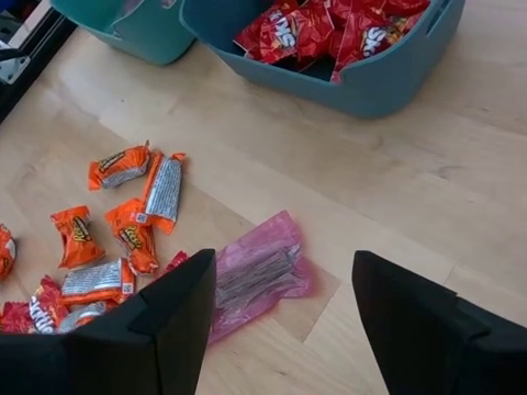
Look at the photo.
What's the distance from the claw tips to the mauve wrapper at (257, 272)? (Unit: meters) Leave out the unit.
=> 0.155
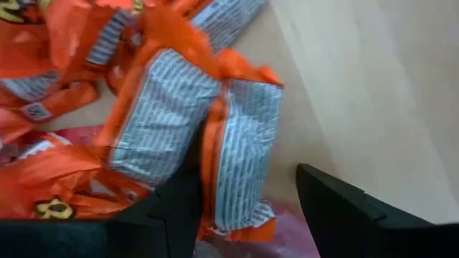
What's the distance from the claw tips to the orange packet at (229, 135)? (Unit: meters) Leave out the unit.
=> 0.035
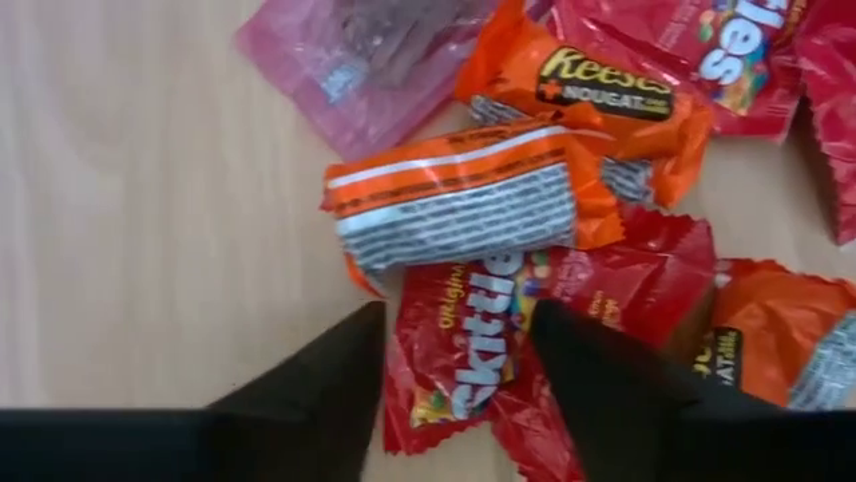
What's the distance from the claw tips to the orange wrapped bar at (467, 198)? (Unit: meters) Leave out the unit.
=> 0.042
